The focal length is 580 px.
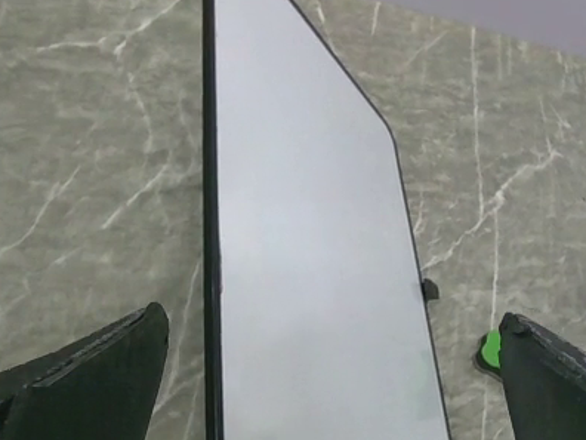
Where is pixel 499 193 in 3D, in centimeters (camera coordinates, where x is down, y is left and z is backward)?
(-3.1, -24.0, -65.6)

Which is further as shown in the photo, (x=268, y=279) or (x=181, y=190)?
(x=181, y=190)

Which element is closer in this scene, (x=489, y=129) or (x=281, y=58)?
(x=281, y=58)

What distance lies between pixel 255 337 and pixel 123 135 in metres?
0.309

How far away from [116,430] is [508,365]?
0.090 m

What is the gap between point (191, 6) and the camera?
614 millimetres

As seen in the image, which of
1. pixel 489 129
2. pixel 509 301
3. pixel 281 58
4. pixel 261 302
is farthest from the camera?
pixel 489 129

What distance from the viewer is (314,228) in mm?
353

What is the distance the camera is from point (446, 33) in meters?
0.758

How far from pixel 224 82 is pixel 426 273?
0.330 m

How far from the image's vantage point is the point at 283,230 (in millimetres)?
316

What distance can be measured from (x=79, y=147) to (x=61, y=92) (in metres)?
0.055

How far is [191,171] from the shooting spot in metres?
0.525

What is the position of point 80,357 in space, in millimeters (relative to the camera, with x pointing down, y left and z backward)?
(26, 39, -110)

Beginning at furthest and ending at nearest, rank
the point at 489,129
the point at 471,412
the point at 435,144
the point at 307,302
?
1. the point at 489,129
2. the point at 435,144
3. the point at 471,412
4. the point at 307,302

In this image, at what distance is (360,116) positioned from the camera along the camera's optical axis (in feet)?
1.709

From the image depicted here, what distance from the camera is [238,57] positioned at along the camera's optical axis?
33.5 cm

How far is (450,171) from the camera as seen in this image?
64.3 centimetres

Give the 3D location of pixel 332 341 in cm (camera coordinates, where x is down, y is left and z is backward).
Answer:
(7.0, -2.3, -33.3)

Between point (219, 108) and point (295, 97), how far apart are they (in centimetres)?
10.8

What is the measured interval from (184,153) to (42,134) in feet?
0.369

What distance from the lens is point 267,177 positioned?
31.8 cm

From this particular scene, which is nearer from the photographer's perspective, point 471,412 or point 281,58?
point 281,58
